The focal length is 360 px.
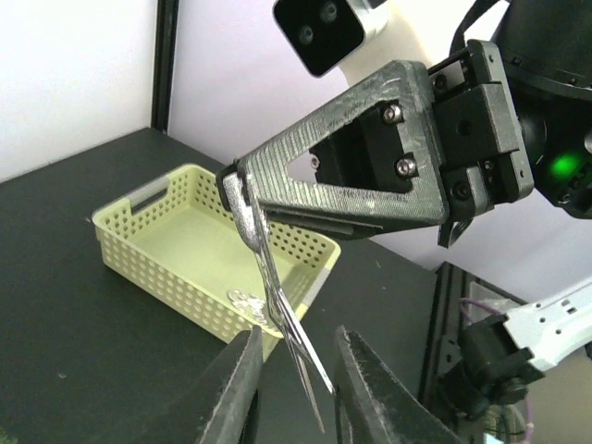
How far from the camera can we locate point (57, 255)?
50.0 centimetres

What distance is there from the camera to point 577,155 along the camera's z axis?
20.4 centimetres

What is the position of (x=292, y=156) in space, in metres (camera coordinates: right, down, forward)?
(-0.002, -0.023, 0.125)

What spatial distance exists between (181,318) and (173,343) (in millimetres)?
39

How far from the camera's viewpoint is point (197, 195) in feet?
2.096

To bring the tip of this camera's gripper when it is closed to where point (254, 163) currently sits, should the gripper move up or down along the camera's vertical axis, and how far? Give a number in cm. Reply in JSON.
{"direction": "up", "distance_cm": 5.3}

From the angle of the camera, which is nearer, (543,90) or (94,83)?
(543,90)

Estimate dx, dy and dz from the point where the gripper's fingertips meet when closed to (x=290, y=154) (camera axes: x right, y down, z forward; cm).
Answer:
(-0.3, -5.7, 2.9)

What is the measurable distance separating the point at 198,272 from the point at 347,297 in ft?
0.801

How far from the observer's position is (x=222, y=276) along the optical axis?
0.558 meters

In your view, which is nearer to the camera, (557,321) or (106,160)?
(557,321)

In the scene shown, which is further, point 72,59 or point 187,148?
point 187,148

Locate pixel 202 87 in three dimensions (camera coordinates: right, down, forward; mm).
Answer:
(-208, -300, 789)

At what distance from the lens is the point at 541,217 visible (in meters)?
0.648

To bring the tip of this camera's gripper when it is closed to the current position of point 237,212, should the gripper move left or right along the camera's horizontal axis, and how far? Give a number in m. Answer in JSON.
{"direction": "left", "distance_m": 0.021}

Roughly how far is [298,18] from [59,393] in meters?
0.424

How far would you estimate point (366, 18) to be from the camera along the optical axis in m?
0.161

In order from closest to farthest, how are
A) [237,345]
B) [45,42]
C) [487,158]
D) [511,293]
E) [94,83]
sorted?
[237,345], [487,158], [45,42], [94,83], [511,293]

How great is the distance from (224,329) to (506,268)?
572mm

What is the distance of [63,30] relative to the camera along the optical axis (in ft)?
1.854

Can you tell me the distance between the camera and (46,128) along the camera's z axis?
2.043 feet

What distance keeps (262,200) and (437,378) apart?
0.504 meters

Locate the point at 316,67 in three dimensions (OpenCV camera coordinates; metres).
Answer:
(0.010, -0.081, 0.185)

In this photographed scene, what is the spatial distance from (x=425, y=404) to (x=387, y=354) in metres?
0.083

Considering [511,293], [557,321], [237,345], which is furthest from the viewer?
[511,293]

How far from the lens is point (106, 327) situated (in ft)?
1.456

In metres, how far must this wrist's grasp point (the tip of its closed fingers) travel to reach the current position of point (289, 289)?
0.483
